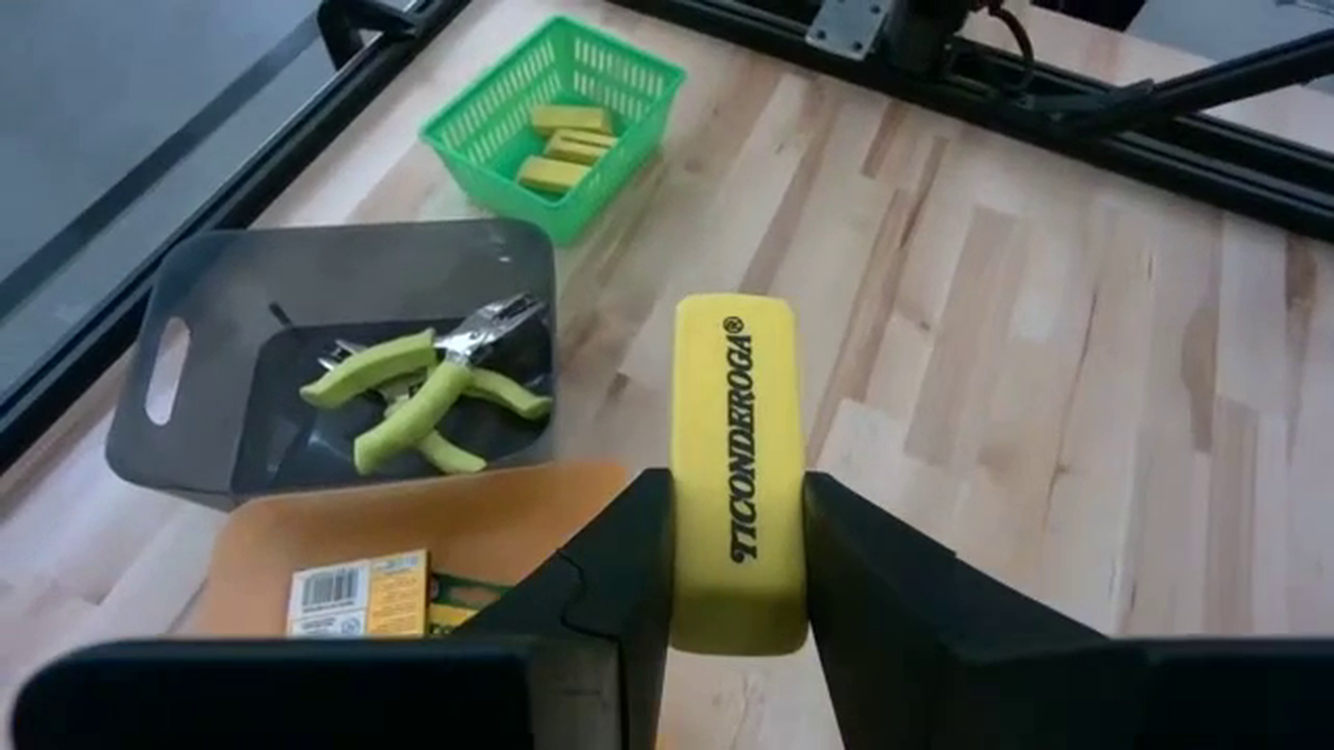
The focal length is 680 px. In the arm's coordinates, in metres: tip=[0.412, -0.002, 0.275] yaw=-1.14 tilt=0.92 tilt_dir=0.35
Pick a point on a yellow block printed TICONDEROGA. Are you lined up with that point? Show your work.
Yellow block printed TICONDEROGA: at (734, 469)
Where the gripper would land if lowered vertically: (735, 501)
Gap right in the picture ≈ -0.002 m
Gap up in the picture ≈ 0.000 m
Picture right, in the arm's axes = (cos(yaw), sin(yaw)) = (cos(-1.14), sin(-1.14)) = (0.418, -0.909)
Picture up, in the arm's axes = (-sin(yaw), cos(yaw)) = (0.909, 0.418)
Move = gap right × picture right + gap up × picture up = -0.002 × (0.418, -0.909) + 0.000 × (0.909, 0.418) = (-0.001, 0.002) m
Target = tip + move = (0.412, -0.002) + (-0.001, 0.002) = (0.411, 0.000) m
Distance to move = √((-0.001)² + 0.002²) = 0.002 m
Lined up (within 0.02 m)? 0.002 < 0.02, so yes
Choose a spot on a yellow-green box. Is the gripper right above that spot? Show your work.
Yellow-green box: at (359, 594)
Where the gripper would land if lowered vertically: (735, 501)
Gap right in the picture ≈ -0.136 m
Gap up in the picture ≈ 0.044 m (measured parallel to the ground, though from here the point appears below the landing spot)
Picture right, in the arm's axes = (cos(yaw), sin(yaw)) = (cos(-1.14), sin(-1.14)) = (0.418, -0.909)
Picture up, in the arm's axes = (-sin(yaw), cos(yaw)) = (0.909, 0.418)
Move = gap right × picture right + gap up × picture up = -0.136 × (0.418, -0.909) + 0.044 × (0.909, 0.418) = (-0.017, 0.142) m
Target = tip + move = (0.412, -0.002) + (-0.017, 0.142) = (0.395, 0.140) m
Distance to move = √((-0.017)² + 0.142²) = 0.143 m
Lined up (within 0.02 m)? 0.143 ≥ 0.02, so no
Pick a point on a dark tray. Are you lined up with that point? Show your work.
Dark tray: at (199, 407)
Where the gripper would land if lowered vertically: (735, 501)
Gap right in the picture ≈ -0.235 m
Gap up in the picture ≈ 0.133 m
Picture right, in the arm's axes = (cos(yaw), sin(yaw)) = (cos(-1.14), sin(-1.14)) = (0.418, -0.909)
Picture up, in the arm's axes = (-sin(yaw), cos(yaw)) = (0.909, 0.418)
Move = gap right × picture right + gap up × picture up = -0.235 × (0.418, -0.909) + 0.133 × (0.909, 0.418) = (0.023, 0.269) m
Target = tip + move = (0.412, -0.002) + (0.023, 0.269) = (0.435, 0.267) m
Distance to move = √(0.023² + 0.269²) = 0.270 m
Lined up (within 0.02 m)? 0.270 ≥ 0.02, so no
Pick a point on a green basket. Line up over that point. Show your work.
Green basket: at (480, 128)
Where the gripper would land if lowered vertically: (735, 501)
Gap right in the picture ≈ -0.119 m
Gap up in the picture ≈ 0.344 m
Picture right, in the arm's axes = (cos(yaw), sin(yaw)) = (cos(-1.14), sin(-1.14)) = (0.418, -0.909)
Picture up, in the arm's axes = (-sin(yaw), cos(yaw)) = (0.909, 0.418)
Move = gap right × picture right + gap up × picture up = -0.119 × (0.418, -0.909) + 0.344 × (0.909, 0.418) = (0.263, 0.252) m
Target = tip + move = (0.412, -0.002) + (0.263, 0.252) = (0.675, 0.250) m
Distance to move = √(0.263² + 0.252²) = 0.364 m
Lined up already (within 0.02 m)? 0.364 ≥ 0.02, so no
